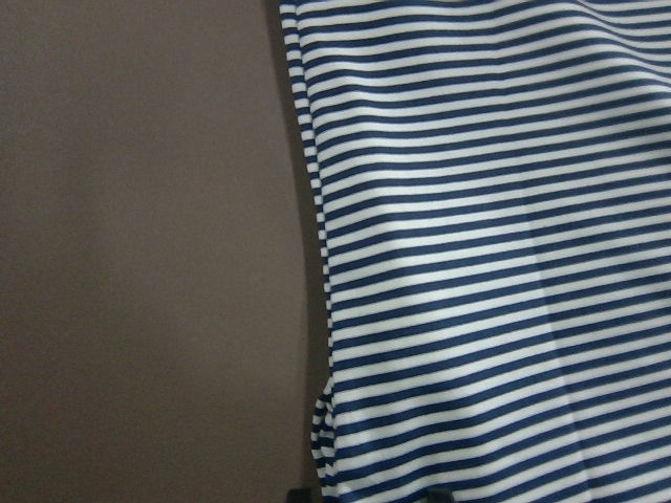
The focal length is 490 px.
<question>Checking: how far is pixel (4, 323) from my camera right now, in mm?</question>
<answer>171 millimeters</answer>
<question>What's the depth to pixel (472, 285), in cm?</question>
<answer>17.5 centimeters</answer>
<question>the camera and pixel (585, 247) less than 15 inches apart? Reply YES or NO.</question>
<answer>YES</answer>
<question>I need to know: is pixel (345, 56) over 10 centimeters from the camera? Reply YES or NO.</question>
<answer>YES</answer>
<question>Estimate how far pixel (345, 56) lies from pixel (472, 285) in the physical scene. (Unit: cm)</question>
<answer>10.1 centimeters</answer>
